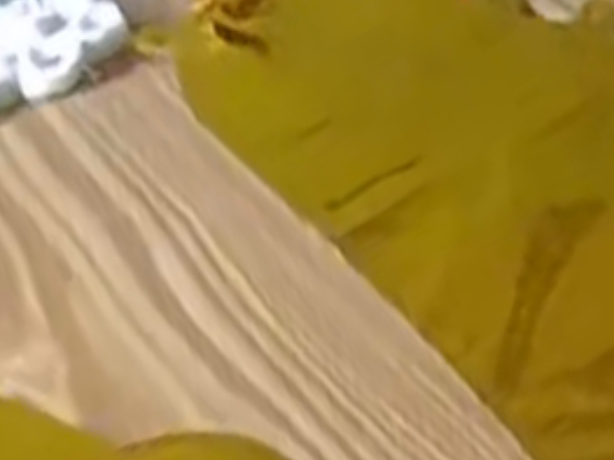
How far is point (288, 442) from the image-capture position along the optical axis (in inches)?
17.24

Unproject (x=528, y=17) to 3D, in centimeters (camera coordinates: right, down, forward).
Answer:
(8.1, -7.8, 57.1)

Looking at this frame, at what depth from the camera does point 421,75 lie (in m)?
0.565

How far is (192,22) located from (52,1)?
5.0 cm

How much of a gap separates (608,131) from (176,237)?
0.158 meters

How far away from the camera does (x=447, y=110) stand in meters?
0.557

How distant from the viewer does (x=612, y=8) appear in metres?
0.560

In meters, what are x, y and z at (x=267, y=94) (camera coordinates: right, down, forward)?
(-0.014, -0.048, 0.555)

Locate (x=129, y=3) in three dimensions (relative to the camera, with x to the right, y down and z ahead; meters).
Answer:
(-0.064, -0.082, 0.575)

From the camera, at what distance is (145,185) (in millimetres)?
508

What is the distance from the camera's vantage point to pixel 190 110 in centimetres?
53.8

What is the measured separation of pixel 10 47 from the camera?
0.540m

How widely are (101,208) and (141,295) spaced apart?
3.9 centimetres

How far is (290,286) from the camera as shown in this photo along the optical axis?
1.571 ft

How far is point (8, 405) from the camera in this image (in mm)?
444
